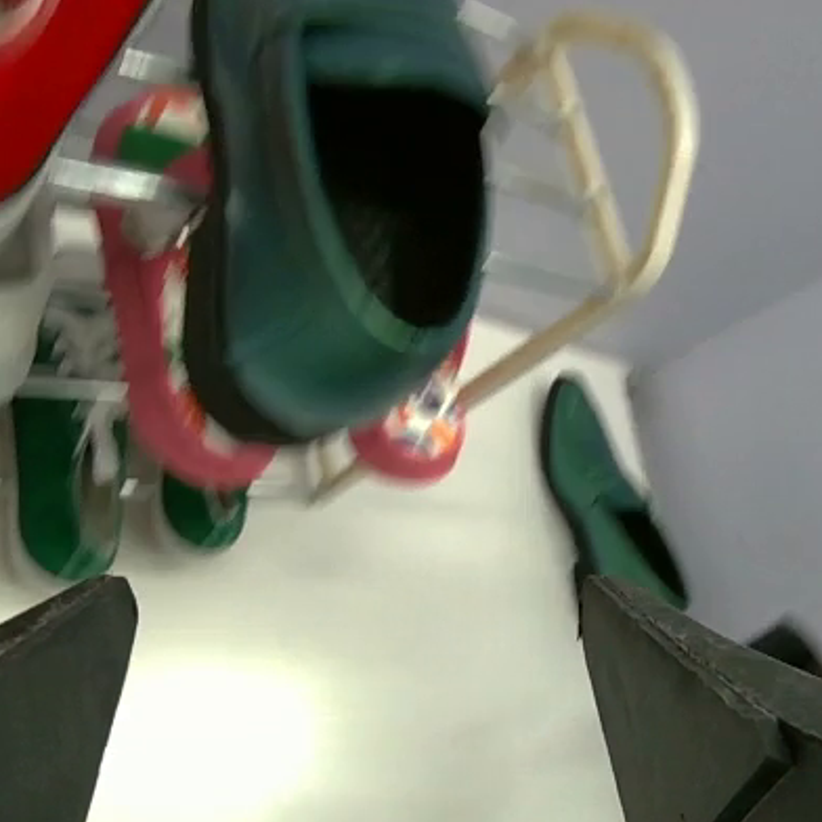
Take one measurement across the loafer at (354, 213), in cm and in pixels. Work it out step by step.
Real span ≈ 10.2 cm
Endpoints: (204, 213), (487, 213)
Apparent span = 487 - 204 = 283 px
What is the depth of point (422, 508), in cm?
79.5
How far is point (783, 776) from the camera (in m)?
0.075
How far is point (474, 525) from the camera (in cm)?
82.5
